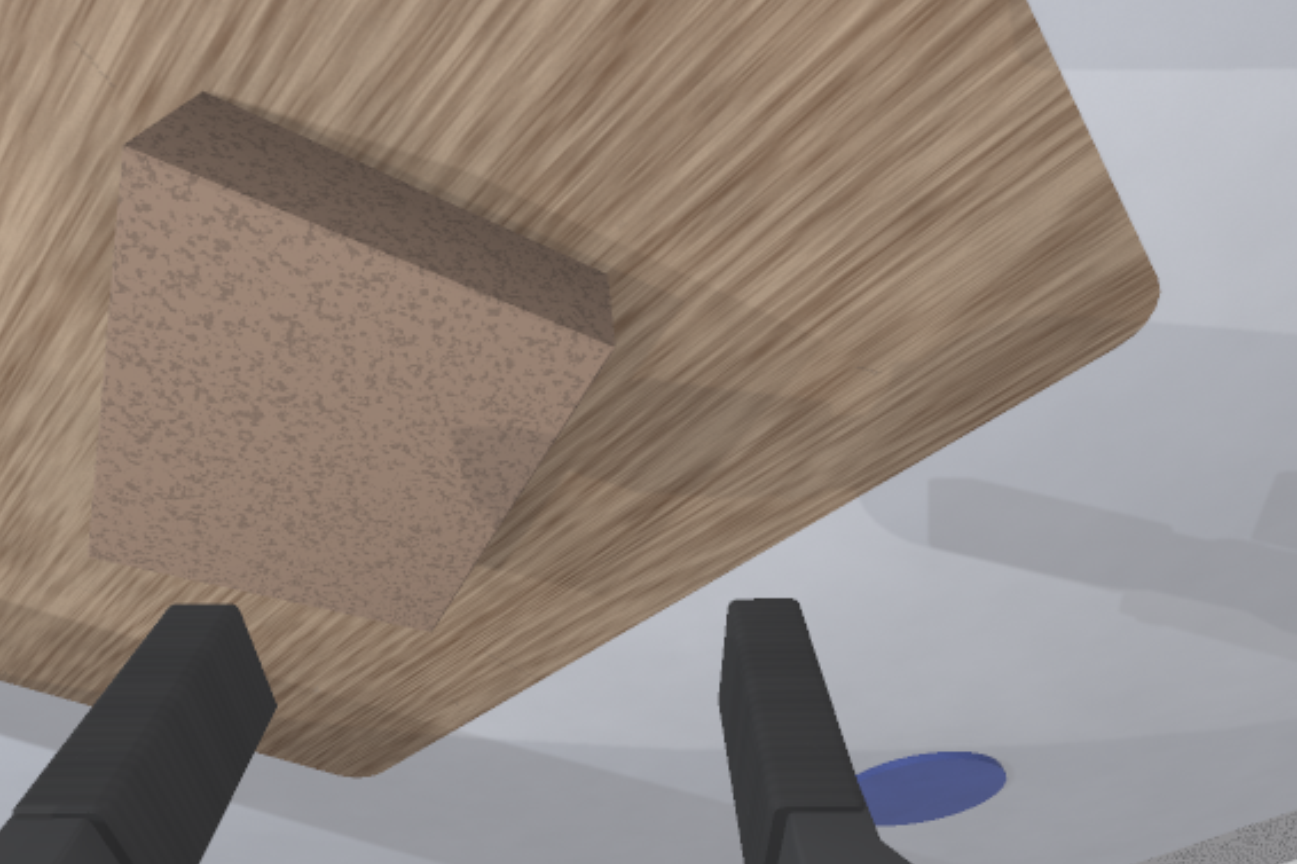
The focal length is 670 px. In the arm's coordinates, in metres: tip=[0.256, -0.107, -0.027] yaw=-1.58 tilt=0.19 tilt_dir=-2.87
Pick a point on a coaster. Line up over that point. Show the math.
Coaster: at (929, 787)
Spot straight below the gripper: (513, 405)
Offset right in the image: about 0.204 m
Offset up in the image: about -0.325 m
Image right, in the arm's axes = (cos(yaw), sin(yaw)) = (cos(-1.58), sin(-1.58)) = (-0.009, -1.000)
Image up, in the arm's axes = (-sin(yaw), cos(yaw)) = (1.000, -0.009)
Move = offset right * image right + offset up * image up = 0.204 * (-0.009, -1.000) + (-0.325) * (1.000, -0.009) = (-0.327, -0.201) m
New position = tip + move = (0.256, -0.107) + (-0.327, -0.201) = (-0.071, -0.308) m
Length of the move = sqrt((-0.327)^2 + (-0.201)^2) = 0.384 m
Already lined up (within 0.02 m)? 0.384 >= 0.02, so no
